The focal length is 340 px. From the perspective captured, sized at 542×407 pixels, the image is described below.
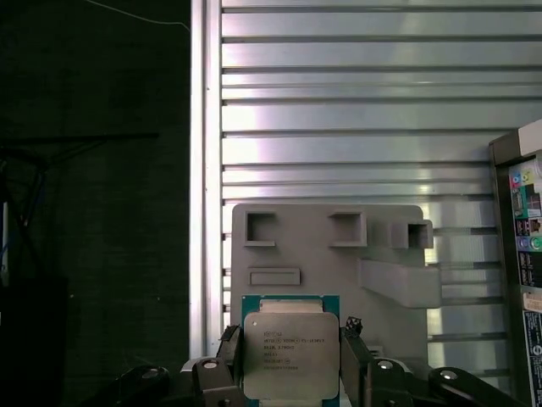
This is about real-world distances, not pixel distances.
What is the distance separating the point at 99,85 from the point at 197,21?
104.3cm

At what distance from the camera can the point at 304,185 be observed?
391 mm

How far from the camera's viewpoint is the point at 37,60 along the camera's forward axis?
4.168 feet

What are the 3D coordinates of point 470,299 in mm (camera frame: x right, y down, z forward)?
(229, 105, 379)

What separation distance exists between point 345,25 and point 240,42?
13.1 cm

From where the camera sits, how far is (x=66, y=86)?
1258mm

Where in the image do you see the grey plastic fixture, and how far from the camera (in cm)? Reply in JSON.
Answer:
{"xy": [327, 246], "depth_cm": 37.5}

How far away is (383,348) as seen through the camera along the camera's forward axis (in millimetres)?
365

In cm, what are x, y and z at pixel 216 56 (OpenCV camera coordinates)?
(-6.4, -18.2, 40.2)

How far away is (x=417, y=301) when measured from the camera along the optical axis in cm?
23.4

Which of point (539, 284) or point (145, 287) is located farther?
point (145, 287)

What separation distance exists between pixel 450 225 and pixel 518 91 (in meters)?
0.187

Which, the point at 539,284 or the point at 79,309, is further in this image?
the point at 79,309

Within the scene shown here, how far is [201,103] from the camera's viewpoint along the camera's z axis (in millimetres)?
397

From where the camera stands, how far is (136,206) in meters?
1.211

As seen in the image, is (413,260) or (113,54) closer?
(413,260)

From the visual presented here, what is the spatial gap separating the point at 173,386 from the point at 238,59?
38.0 cm

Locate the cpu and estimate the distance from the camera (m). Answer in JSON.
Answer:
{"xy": [291, 356], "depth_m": 0.148}

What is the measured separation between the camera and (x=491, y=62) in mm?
407
